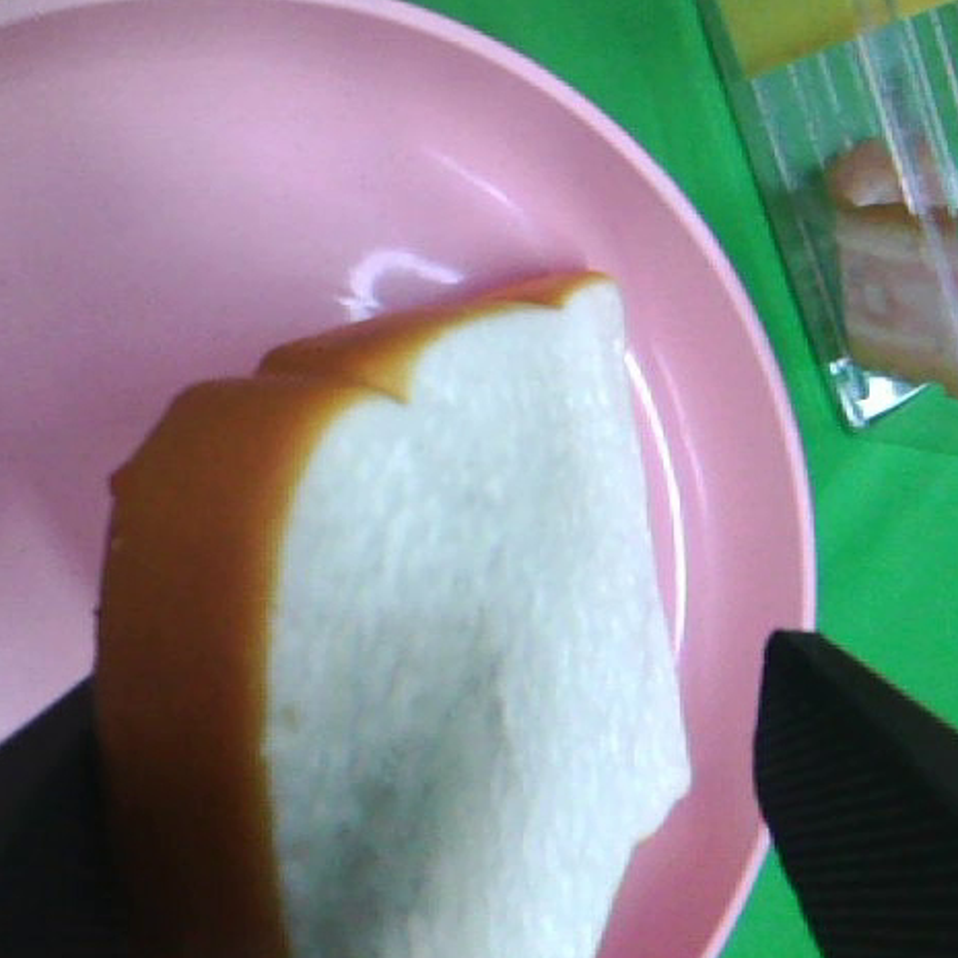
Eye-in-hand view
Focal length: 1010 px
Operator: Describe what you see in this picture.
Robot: A thick slice of white bread with a brown crust sits between two black gripper fingers over a pink plate on a green surface, with a clear container holding something brownish at the upper right.
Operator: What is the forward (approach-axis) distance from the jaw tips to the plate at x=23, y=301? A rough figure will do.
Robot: 0.06 meters
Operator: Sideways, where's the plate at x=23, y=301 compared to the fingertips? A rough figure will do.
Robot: 0.07 meters to the left
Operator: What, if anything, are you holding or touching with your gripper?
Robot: Possibly the slice of bread; it's between the fingers, but contact on the right isn't visible
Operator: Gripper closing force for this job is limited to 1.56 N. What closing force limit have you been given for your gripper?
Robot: My gripper's closing force is limited to 1.56 N.
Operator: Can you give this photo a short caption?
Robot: Bread slice over a pink plate
